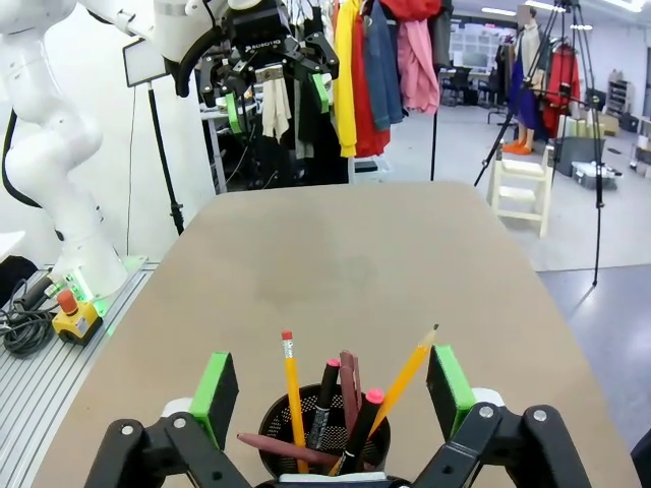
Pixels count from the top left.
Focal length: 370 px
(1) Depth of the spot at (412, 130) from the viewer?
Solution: 470.2cm
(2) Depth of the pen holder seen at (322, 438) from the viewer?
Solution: 24.0cm
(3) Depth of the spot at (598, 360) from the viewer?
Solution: 137.5cm
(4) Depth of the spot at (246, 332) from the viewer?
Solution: 44.2cm
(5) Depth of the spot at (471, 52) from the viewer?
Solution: 507.4cm
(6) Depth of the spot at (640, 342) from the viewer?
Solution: 139.2cm
